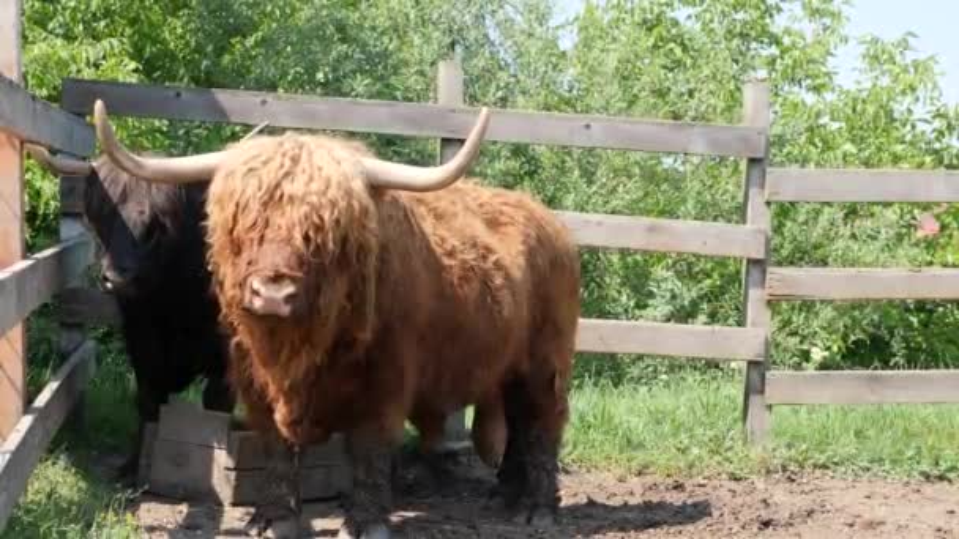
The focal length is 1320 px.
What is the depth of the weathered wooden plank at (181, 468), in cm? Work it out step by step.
Opposite edges: (150, 466), (223, 466)
Actual span ≈ 32.7 cm
Apparent span = 223 − 150 = 73 px
Distance from the camera = focal length × actual span / apparent span = 1320 × 32.7 / 73 = 591.3 cm
